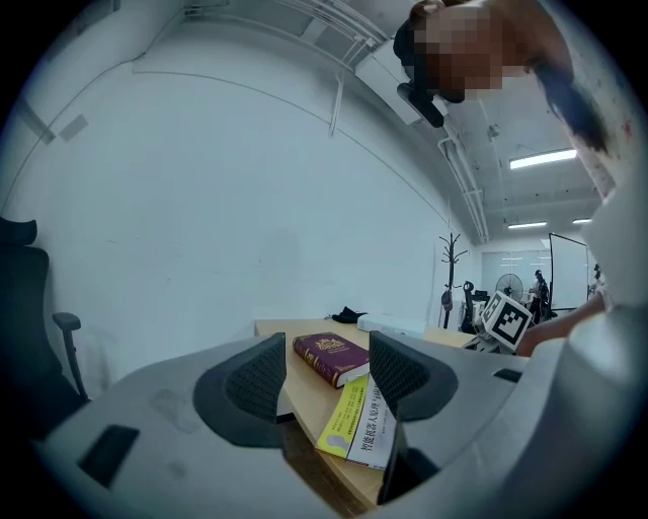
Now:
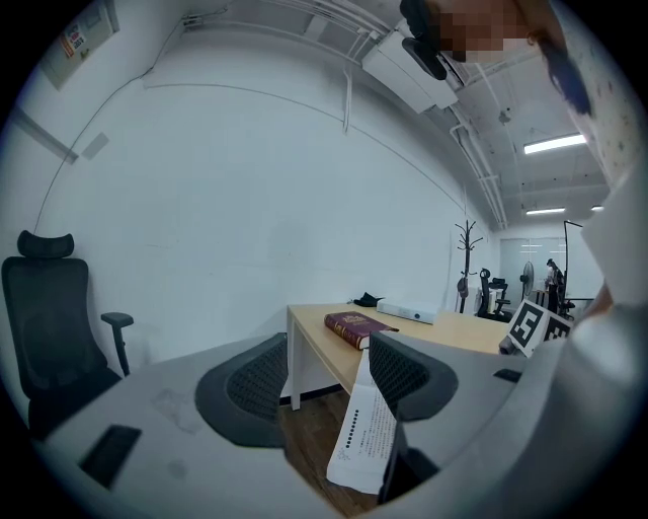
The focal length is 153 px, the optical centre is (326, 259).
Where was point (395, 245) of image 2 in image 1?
[378, 257]
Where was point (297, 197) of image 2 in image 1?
[272, 198]
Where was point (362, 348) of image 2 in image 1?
[341, 385]
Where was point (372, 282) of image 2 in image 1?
[352, 296]
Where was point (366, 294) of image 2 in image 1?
[345, 309]
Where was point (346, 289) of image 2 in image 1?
[325, 303]
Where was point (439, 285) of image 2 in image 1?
[423, 298]
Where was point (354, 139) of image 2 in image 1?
[341, 143]
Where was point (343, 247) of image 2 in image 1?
[322, 257]
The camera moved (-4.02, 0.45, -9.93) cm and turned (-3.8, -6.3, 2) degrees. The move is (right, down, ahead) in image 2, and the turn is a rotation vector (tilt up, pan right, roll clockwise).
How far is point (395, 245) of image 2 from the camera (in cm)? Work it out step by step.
Same point in image 1: (378, 257)
Lens distortion: small
With the camera's turn undone = (378, 257) rotated by (3.8, 6.3, -2) degrees = (398, 244)
Parallax in x = 398 - 395 = 3 px, too small to triangulate
Depth ≈ 120.3 cm
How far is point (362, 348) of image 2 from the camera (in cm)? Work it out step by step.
Same point in image 1: (341, 385)
Lens distortion: too large to triangulate
Depth ≈ 41.7 cm
